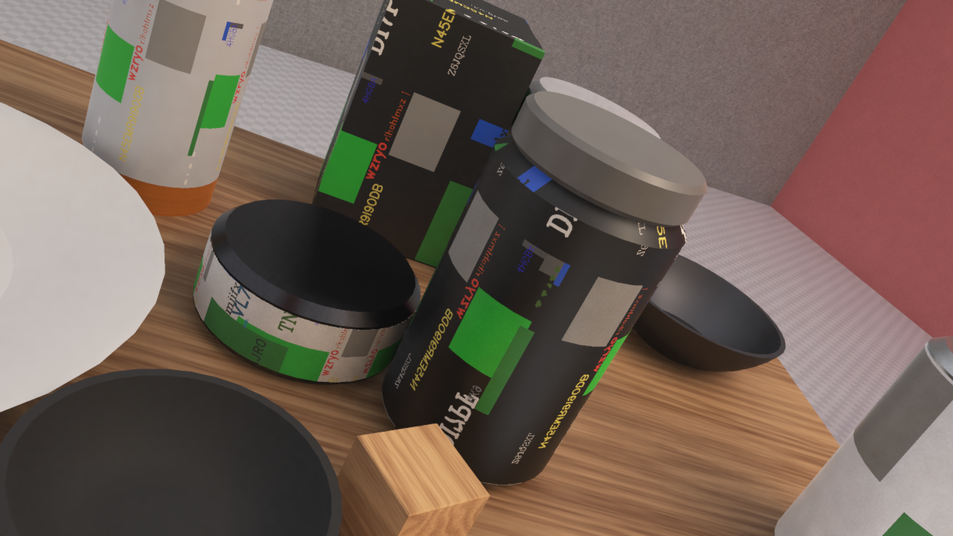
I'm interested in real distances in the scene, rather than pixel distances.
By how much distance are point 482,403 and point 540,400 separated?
0.76 inches

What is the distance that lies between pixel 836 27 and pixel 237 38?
3707 millimetres

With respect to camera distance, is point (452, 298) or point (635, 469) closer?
point (452, 298)

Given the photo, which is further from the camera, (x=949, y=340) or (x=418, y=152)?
(x=418, y=152)

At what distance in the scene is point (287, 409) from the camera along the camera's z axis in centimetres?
27.6

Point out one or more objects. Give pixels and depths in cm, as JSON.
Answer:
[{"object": "block", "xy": [408, 485], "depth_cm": 22.4}, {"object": "jar", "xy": [540, 284], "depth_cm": 24.2}]

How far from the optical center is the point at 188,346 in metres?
0.283

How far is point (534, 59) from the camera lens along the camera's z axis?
365mm

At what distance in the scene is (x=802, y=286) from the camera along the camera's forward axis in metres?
2.989

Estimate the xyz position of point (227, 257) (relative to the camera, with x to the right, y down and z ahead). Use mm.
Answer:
(-89, -4, 280)

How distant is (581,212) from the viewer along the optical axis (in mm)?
233

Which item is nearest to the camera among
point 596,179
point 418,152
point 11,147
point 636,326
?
point 596,179

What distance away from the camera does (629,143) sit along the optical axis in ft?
0.832

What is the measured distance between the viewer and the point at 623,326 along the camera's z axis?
259mm

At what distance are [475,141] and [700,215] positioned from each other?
3.008 meters

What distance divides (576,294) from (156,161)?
19.6cm

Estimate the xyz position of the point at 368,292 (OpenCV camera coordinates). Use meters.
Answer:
(-0.041, 0.009, 0.296)

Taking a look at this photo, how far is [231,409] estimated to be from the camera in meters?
0.237
